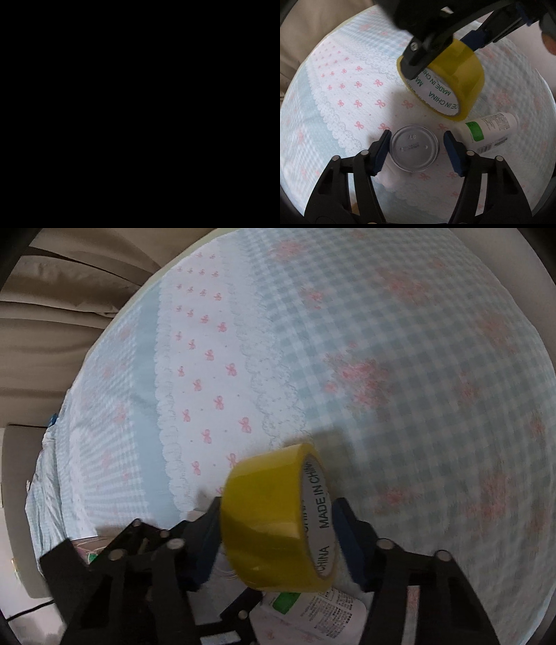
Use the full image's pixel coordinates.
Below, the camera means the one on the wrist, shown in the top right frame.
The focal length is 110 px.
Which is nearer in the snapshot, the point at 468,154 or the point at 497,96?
the point at 468,154

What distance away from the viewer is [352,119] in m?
0.141

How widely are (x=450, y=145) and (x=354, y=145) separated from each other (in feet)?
0.432

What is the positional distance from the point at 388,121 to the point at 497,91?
181mm

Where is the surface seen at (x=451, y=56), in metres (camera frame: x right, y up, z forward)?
(0.023, 0.034, 0.066)

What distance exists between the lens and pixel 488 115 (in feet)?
0.440

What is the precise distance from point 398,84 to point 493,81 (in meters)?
0.165

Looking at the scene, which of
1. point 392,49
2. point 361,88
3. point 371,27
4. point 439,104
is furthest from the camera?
point 371,27

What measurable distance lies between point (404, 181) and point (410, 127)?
8.0 cm

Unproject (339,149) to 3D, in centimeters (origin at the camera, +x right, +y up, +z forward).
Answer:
(-12.6, -7.1, 12.6)

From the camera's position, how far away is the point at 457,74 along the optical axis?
0.218 feet

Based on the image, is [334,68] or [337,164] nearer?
[337,164]

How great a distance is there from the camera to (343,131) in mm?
135

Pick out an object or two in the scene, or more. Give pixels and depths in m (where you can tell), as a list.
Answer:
- clear lid [414, 149]
- green label [475, 131]: 0.093 m
- bow-print cloth [352, 89]: 0.157 m
- tape roll [461, 69]: 0.067 m

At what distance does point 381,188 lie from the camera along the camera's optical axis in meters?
0.109

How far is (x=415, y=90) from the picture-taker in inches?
5.56

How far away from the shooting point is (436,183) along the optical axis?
111 millimetres

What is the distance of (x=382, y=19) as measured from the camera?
0.754 feet
